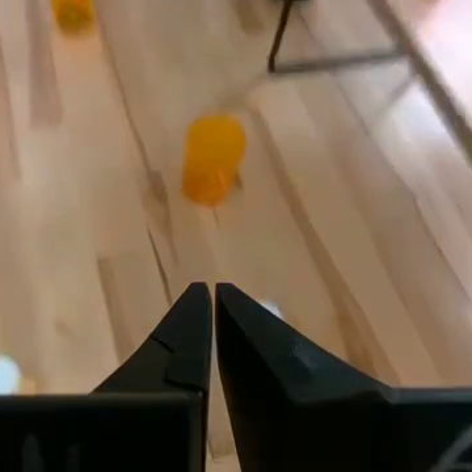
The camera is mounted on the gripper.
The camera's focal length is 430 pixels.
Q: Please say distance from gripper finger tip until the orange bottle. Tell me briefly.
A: Estimated at 211 mm.
